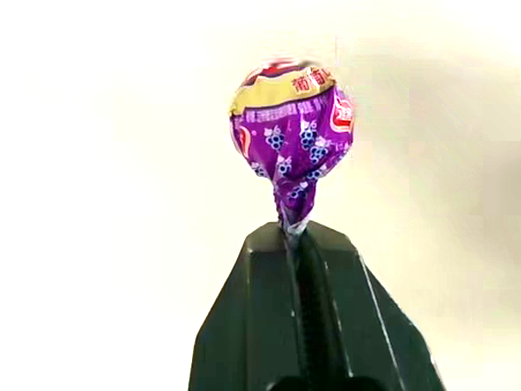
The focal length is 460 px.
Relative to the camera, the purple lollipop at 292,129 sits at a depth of 0.087 m.
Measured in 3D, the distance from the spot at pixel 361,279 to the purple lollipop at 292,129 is 0.031 m.
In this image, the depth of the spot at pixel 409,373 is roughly 0.060 m.
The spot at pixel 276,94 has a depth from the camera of 0.089 m.
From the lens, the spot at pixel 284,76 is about 0.091 m away.
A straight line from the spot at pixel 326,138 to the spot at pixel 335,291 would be 0.032 m long.
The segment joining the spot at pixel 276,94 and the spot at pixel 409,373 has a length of 0.055 m.
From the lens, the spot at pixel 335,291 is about 0.070 m away.
